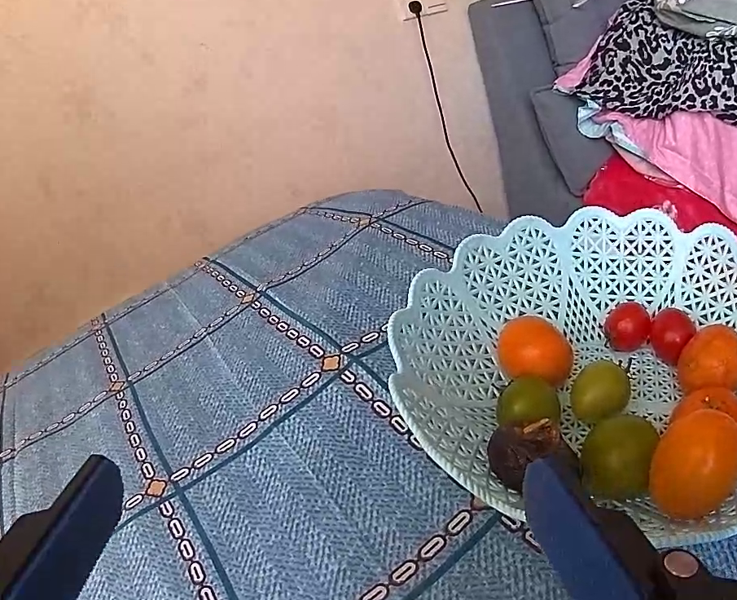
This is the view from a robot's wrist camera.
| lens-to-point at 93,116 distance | 89.7 centimetres |
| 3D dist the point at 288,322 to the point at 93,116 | 85.6 centimetres |
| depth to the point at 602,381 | 20.6 centimetres |
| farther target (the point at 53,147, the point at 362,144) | the point at 362,144 |
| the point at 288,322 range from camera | 35.4 centimetres |
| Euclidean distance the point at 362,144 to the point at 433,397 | 115.6 centimetres |
